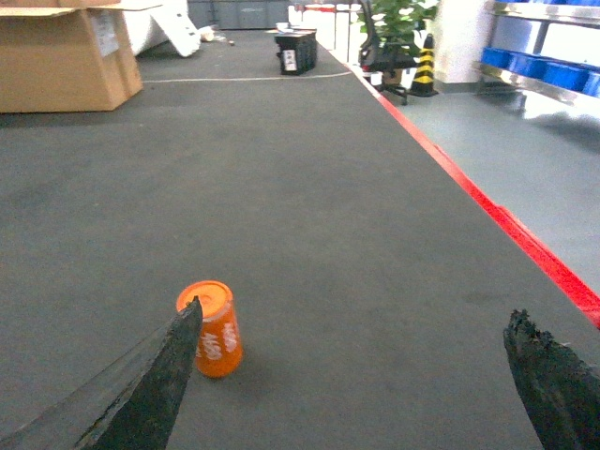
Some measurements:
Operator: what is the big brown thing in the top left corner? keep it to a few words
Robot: a cardboard box
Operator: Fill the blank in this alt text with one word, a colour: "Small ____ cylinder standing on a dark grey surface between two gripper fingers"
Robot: orange
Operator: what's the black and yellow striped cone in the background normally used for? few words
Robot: warning people of hazards
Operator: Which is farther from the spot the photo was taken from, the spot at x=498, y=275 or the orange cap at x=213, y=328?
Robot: the spot at x=498, y=275
